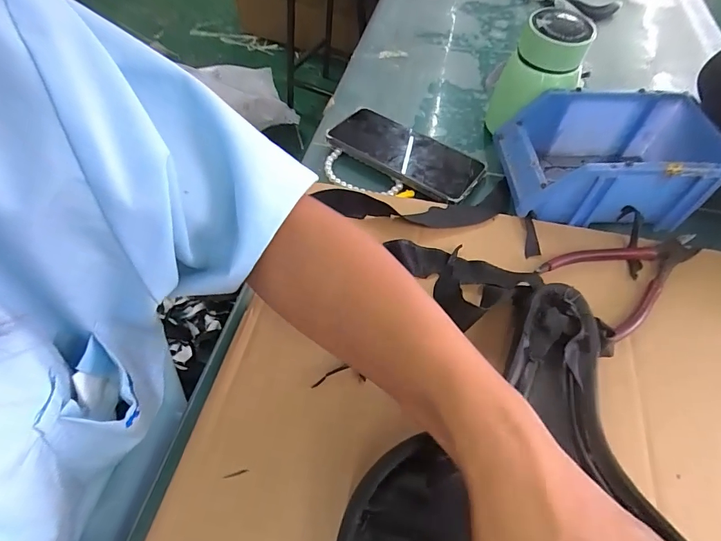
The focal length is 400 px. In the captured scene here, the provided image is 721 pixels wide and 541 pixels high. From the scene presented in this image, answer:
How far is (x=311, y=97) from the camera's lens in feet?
5.41

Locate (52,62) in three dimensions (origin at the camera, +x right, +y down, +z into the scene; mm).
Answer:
(-110, -74, 141)

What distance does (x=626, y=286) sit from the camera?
332mm

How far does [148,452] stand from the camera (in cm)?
31.3

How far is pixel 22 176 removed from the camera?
5.73 inches

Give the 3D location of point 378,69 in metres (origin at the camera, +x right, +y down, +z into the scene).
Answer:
(0.025, -0.284, 0.561)

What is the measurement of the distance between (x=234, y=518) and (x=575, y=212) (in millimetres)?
361

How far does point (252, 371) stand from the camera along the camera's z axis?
29.1cm

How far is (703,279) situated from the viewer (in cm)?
33.2

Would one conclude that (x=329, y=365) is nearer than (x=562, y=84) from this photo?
Yes

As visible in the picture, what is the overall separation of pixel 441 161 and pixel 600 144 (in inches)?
7.23

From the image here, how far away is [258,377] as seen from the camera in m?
0.29

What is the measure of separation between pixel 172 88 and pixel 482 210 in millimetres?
289

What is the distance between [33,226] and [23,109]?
1.74 inches

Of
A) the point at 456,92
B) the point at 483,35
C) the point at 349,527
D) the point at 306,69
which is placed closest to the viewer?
the point at 349,527

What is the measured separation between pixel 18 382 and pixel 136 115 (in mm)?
125

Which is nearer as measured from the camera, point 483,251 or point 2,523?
point 2,523

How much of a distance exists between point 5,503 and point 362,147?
37.1 centimetres

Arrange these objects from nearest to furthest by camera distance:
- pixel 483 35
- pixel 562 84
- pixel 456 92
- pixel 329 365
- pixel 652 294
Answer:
1. pixel 329 365
2. pixel 652 294
3. pixel 562 84
4. pixel 456 92
5. pixel 483 35

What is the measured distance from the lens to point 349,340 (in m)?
0.21

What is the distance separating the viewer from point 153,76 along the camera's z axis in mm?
182

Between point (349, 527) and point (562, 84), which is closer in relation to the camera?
point (349, 527)

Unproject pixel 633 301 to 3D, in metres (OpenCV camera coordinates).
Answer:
(0.223, 0.026, 0.323)
